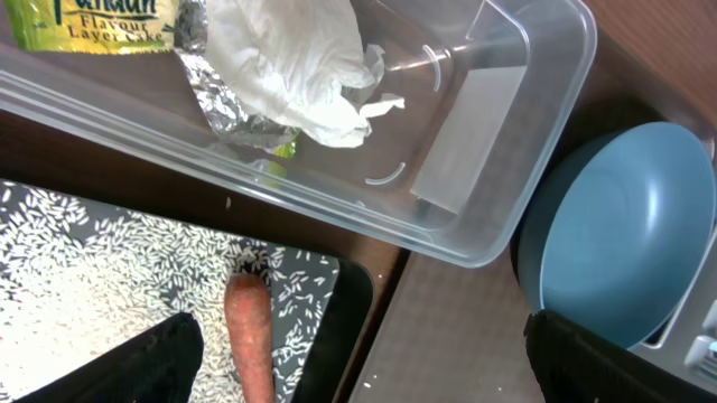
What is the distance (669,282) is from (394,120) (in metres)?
0.310

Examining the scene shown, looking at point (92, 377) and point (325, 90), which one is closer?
point (92, 377)

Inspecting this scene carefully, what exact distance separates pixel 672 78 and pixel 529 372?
31.1 cm

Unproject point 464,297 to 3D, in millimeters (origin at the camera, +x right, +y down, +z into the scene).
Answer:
(86, 80, 305)

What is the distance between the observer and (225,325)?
236 millimetres

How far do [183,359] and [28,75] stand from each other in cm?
17.2

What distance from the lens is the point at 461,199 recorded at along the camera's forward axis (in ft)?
0.678

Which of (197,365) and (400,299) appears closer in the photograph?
(197,365)

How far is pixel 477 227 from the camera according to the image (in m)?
0.187

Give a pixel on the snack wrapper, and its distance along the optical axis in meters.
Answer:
[101,22], 0.170 meters

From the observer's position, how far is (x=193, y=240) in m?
0.218

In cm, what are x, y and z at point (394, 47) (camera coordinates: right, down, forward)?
(2.2, -10.0, 23.3)

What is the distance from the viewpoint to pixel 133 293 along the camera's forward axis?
21.2cm

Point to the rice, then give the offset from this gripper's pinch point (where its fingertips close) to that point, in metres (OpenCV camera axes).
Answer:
(91, 279), offset (-0.151, 0.010, 0.107)

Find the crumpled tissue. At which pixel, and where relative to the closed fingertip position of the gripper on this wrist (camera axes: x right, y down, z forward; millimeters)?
(298, 67), offset (-26, -91, 60)

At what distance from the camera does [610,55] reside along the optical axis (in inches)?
11.78

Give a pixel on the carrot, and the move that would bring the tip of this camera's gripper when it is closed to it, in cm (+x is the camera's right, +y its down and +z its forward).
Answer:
[249,335], offset (-6.6, 4.5, 12.0)

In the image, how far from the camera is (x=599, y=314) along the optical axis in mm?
345

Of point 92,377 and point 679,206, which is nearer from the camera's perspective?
point 92,377

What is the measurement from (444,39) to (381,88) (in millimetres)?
53

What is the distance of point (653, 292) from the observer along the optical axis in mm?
341
